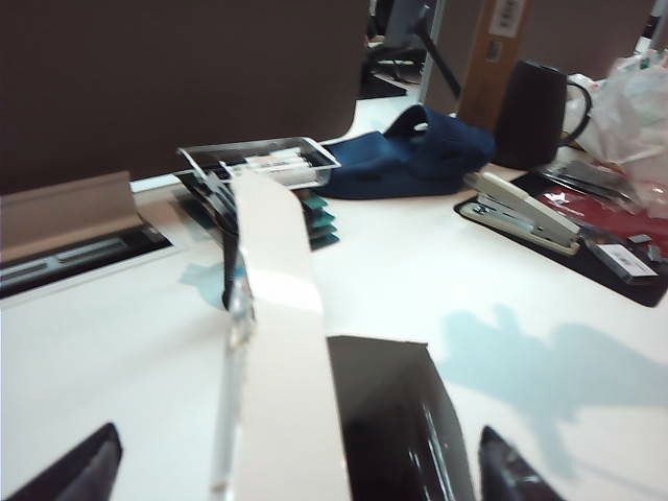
[INFO] the mask located at (392,428) forward offset from the jaw tips along the gripper's pointing direction (cm): 8
[INFO] the mask located at (392,428) left/right of gripper: right
